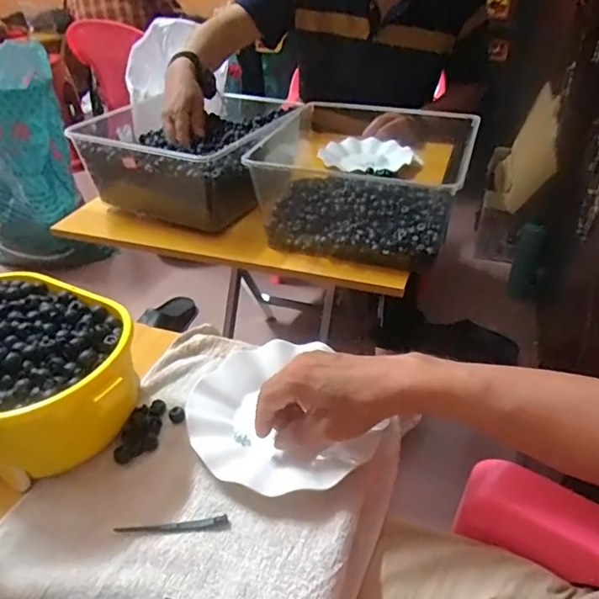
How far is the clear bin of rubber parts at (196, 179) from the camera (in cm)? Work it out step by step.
Opposite edges: (72, 140), (299, 112)
True span across the line of sight ≈ 40.6 cm
Apparent span = sqrt((299 - 72)^2 + (140 - 112)^2) = 229 px
Focal length ≈ 520 px
Distance = focal length * true span / apparent span = 520 * 40.6 / 229 = 92.2 cm
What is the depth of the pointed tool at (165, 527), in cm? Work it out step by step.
Opposite edges: (115, 531), (228, 517)
True span across the line of sight ≈ 9.3 cm
Apparent span = sqrt((228 - 115)^2 + (531 - 517)^2) = 114 px
Distance = focal length * true span / apparent span = 520 * 9.3 / 114 = 42.4 cm
